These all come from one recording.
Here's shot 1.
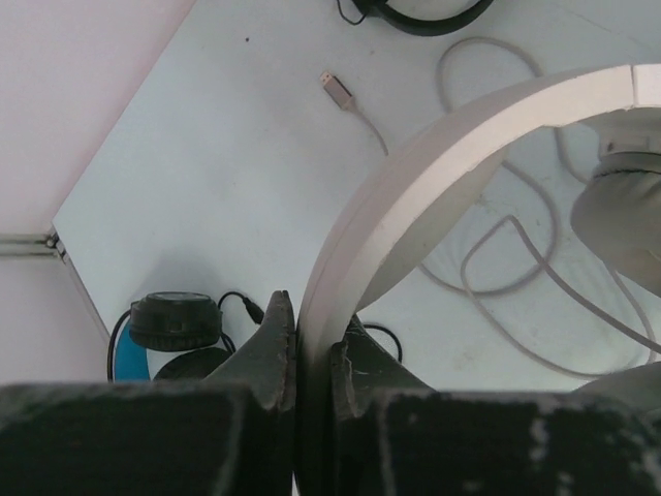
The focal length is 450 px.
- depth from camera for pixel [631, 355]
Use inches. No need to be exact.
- 14 inches.
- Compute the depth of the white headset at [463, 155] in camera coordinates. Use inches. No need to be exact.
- 4 inches.
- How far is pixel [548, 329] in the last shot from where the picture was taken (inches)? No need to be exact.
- 15 inches.
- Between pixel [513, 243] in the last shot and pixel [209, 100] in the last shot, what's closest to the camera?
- Pixel [513, 243] in the last shot.
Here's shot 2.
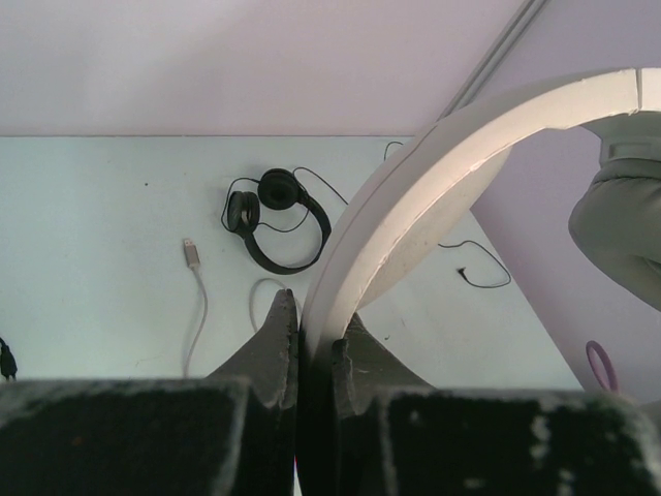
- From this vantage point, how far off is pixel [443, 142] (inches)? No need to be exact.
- 4 inches.
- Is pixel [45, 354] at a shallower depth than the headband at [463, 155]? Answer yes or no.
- No.
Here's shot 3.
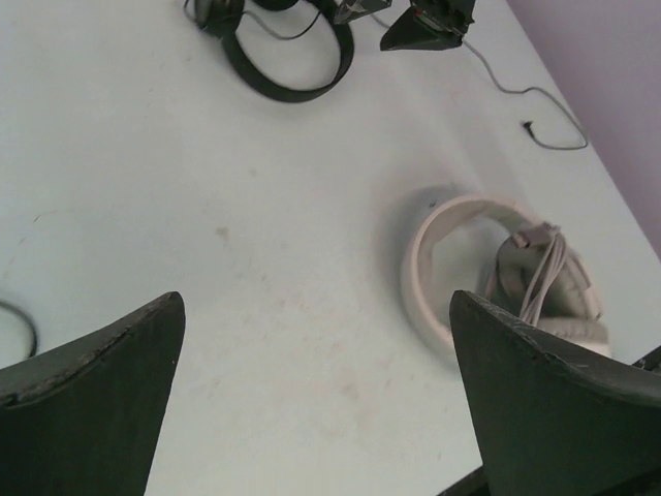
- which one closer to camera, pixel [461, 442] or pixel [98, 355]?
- Pixel [98, 355].
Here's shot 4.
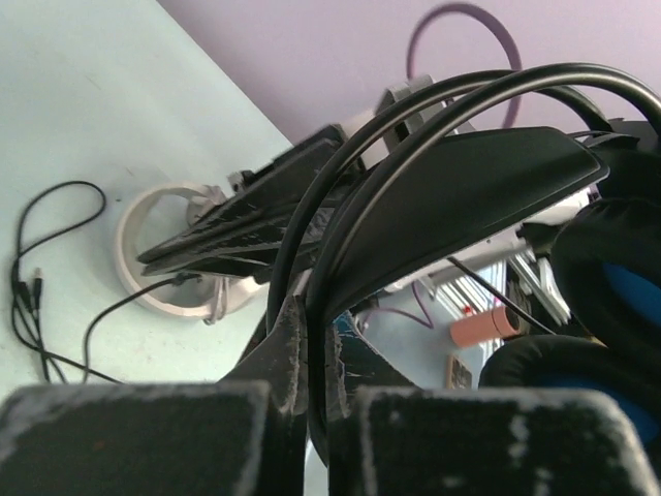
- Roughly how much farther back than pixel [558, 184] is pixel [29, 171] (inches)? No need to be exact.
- 15 inches.
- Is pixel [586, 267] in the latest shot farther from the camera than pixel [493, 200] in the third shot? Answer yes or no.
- No.
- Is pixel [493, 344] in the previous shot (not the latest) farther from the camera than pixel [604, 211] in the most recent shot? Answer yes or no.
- No.
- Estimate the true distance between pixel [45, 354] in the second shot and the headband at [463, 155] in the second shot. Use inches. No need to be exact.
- 23 inches.
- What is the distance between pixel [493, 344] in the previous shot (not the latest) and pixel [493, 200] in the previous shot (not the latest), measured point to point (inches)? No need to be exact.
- 14 inches.
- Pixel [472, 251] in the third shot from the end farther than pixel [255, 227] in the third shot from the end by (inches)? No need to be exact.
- 9 inches.
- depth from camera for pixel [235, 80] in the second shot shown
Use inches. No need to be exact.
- 29 inches.
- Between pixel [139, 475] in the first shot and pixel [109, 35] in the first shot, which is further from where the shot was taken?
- Pixel [109, 35] in the first shot.
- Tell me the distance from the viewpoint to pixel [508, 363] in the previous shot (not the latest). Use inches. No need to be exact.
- 4 inches.
